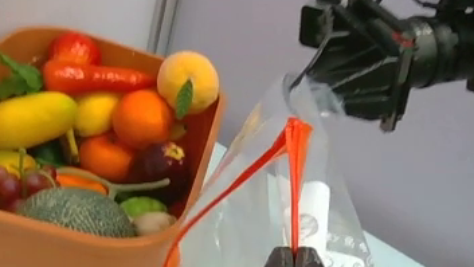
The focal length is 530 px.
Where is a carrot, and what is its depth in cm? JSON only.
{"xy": [73, 79], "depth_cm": 62.7}
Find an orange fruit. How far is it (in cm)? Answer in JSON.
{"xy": [141, 120], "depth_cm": 65.4}
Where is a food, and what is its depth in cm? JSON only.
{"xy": [22, 121], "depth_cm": 58.5}
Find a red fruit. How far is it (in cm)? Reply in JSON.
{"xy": [73, 47], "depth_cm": 66.8}
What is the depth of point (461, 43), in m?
0.416
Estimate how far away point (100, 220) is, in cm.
48.5
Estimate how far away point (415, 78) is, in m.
0.399
